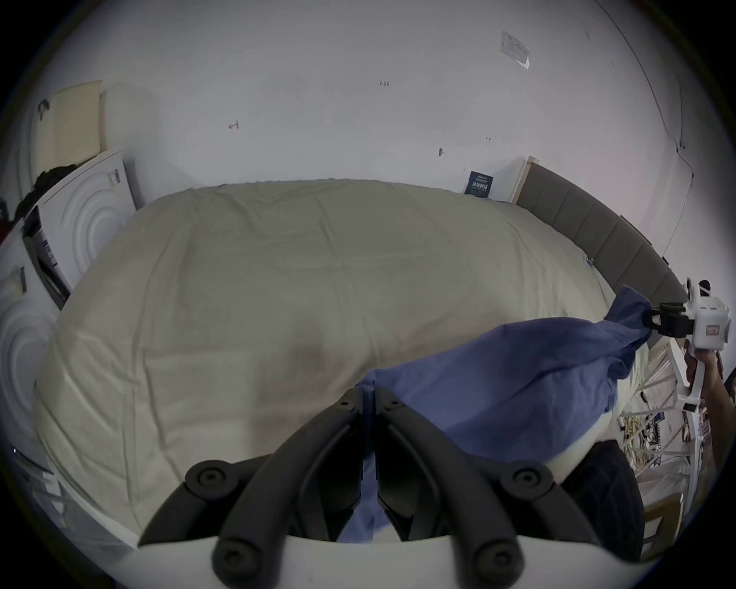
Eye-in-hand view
(1) Tell me the distance between the spot at (345, 240) and the spot at (345, 259). In cm, please. Return JSON.
Solution: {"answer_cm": 7.2}
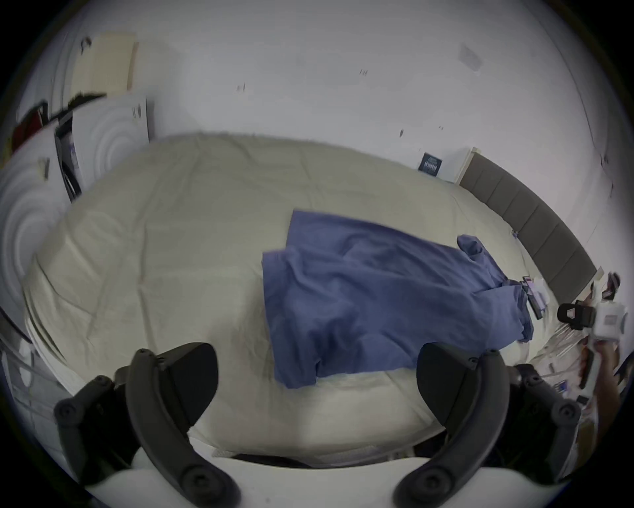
(2) Tell me the distance between the spot at (390, 158) and the spot at (398, 379). In cm, please. Return JSON.
Solution: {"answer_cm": 123.2}
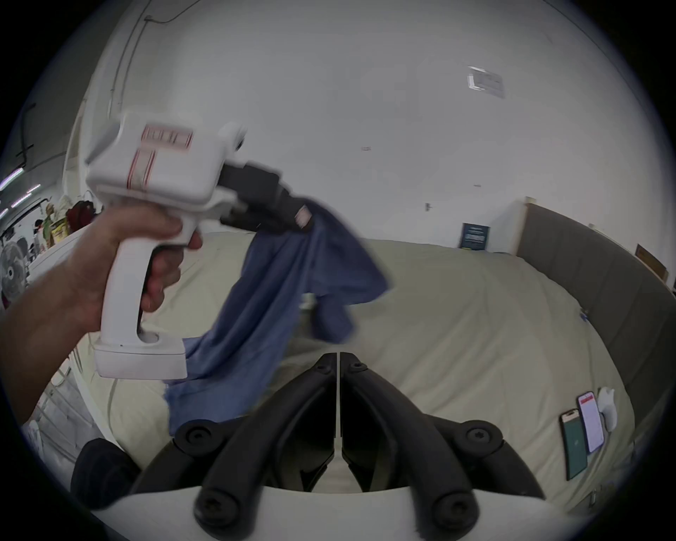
(3) Tell me the distance between the spot at (434, 106) and the spot at (354, 203). In cm, please. Return JSON.
Solution: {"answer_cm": 70.4}
